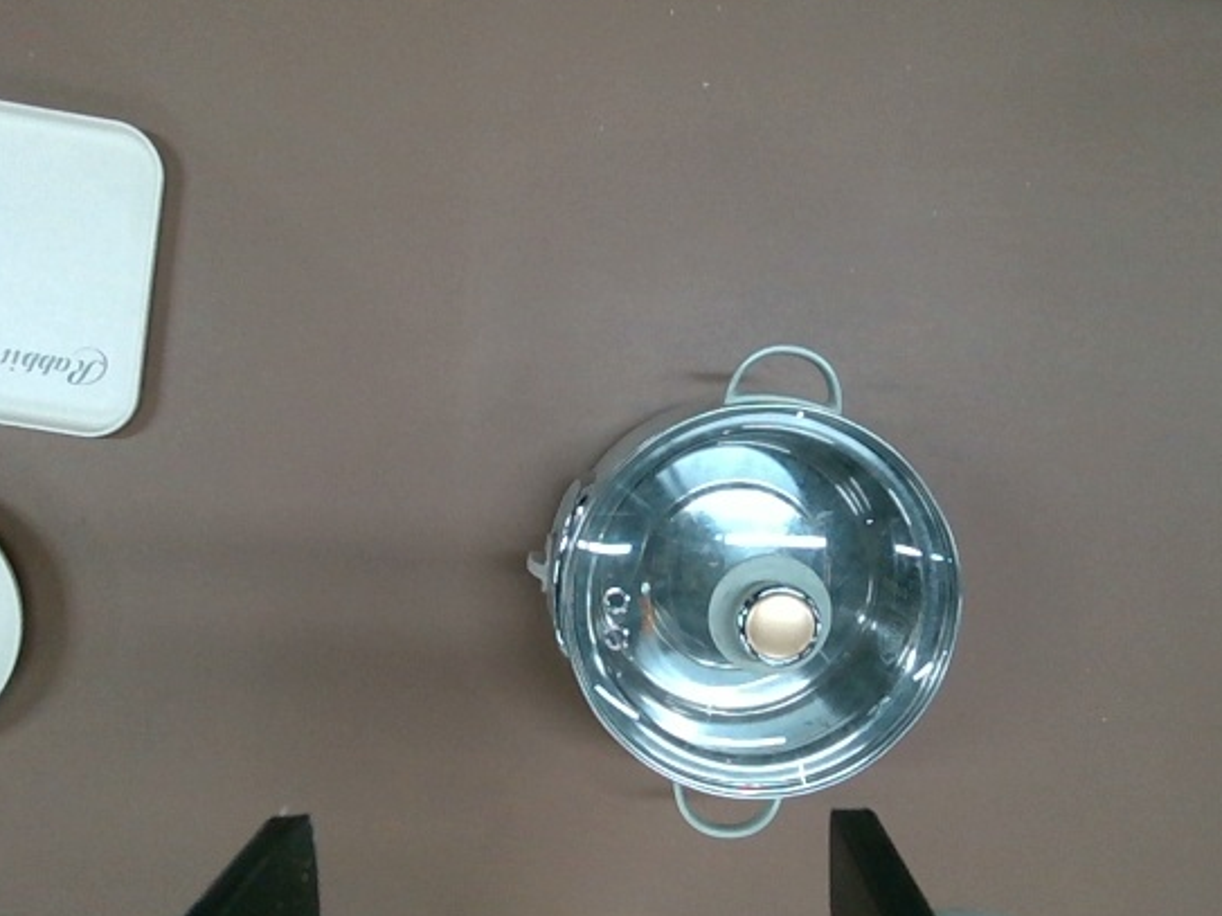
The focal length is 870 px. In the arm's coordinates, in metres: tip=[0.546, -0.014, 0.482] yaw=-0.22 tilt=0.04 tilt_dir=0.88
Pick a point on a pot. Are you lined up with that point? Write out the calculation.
Pot: pixel (748, 572)
Where the gripper would land: (596, 553)
Gap right in the picture ~ 0.088 m
Gap up in the picture ~ -0.003 m
Picture right, in the arm's axes = (cos(yaw), sin(yaw)) = (cos(-0.22), sin(-0.22)) = (0.976, -0.218)
Picture up, in the arm's axes = (-sin(yaw), cos(yaw)) = (0.218, 0.976)
Move = gap right * picture right + gap up * picture up = 0.088 * (0.976, -0.218) + (-0.003) * (0.218, 0.976) = (0.085, -0.022) m
Goal = tip + move = (0.546, -0.014) + (0.085, -0.022) = (0.631, -0.036) m
Distance to move = sqrt(0.085**2 + (-0.022)**2) = 0.088 m
Lined up (within 0.02 m)? 0.088 >= 0.02, so no
